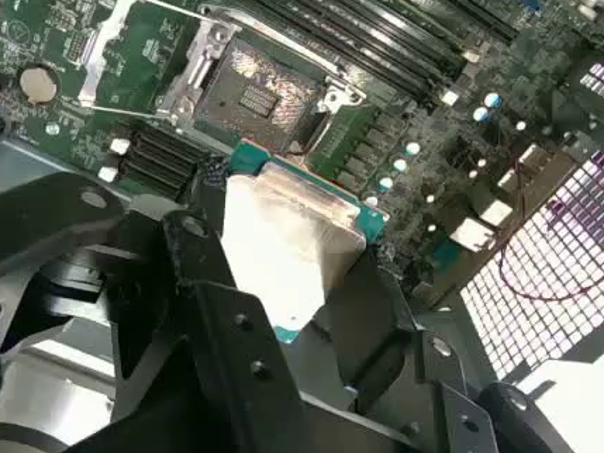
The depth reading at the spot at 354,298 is 14.6 centimeters.
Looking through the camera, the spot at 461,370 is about 11.5 centimeters away.
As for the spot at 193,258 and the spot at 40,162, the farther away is the spot at 40,162.
